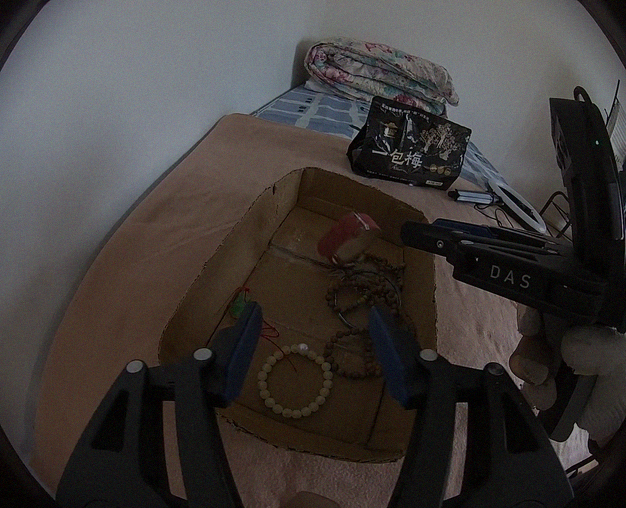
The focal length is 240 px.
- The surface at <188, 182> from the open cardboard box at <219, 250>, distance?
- around 203 millimeters
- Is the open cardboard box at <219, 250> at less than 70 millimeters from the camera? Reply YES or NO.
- NO
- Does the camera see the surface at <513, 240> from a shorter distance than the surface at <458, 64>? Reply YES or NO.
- YES
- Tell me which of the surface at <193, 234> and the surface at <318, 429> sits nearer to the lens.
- the surface at <318, 429>
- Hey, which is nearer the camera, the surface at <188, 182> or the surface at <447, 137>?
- the surface at <188, 182>
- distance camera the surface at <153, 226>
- around 246 millimeters
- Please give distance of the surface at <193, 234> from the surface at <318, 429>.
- around 235 millimeters
